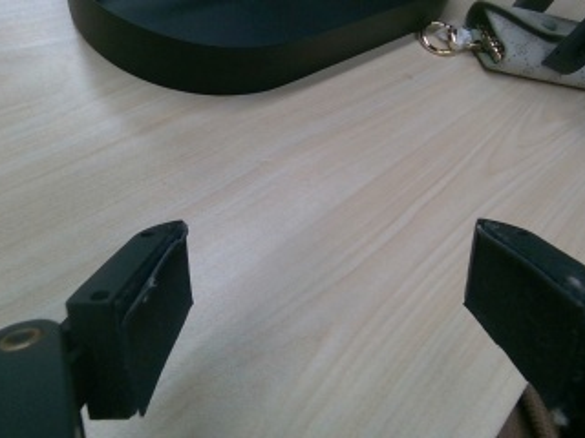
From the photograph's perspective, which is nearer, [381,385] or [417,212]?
[381,385]

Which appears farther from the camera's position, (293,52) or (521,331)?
(293,52)

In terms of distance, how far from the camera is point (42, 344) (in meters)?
0.061

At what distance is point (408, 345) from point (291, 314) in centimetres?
4.9

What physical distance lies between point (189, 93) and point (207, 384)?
141mm

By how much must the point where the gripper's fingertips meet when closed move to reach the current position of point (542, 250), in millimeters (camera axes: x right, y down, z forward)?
(42, -1, -32)

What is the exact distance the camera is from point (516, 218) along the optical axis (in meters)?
0.211

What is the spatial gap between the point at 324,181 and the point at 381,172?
0.033 m

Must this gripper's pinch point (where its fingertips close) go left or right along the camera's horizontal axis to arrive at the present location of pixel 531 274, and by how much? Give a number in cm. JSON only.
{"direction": "right", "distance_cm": 3.7}

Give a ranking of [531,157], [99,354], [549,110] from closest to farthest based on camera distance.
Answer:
[99,354]
[531,157]
[549,110]

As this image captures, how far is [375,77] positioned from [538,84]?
0.135 metres

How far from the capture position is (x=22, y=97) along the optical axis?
0.583ft

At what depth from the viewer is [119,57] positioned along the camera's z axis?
0.638 feet

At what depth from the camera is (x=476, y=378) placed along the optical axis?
159 millimetres

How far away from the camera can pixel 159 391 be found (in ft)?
0.428

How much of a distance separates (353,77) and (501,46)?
11.7cm

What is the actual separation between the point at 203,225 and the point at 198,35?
0.126 meters

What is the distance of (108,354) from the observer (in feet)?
0.217

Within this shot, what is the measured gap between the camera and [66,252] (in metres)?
0.147

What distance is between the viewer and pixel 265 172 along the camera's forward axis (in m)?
0.188

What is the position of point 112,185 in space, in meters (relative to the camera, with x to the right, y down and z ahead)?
(-0.075, -0.014, 0.166)

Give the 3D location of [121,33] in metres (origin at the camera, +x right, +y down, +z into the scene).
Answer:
(-0.079, -0.086, 0.183)

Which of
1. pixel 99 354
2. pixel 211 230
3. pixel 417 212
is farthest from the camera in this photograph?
pixel 417 212

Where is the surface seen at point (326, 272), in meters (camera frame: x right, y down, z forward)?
(0.014, 0.023, 0.168)

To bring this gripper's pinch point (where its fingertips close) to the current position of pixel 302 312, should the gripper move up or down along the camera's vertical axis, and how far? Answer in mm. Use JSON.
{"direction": "down", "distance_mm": 29}

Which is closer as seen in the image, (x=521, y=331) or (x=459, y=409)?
(x=521, y=331)

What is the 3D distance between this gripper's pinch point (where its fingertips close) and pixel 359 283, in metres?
0.062
